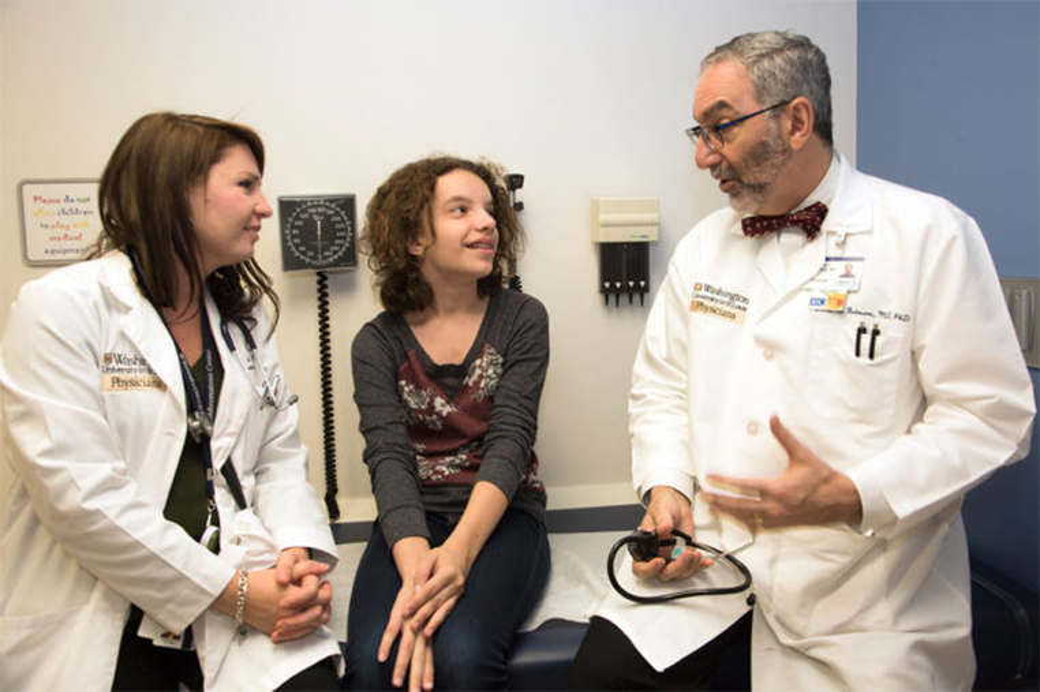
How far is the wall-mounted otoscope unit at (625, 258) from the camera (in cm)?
214.8
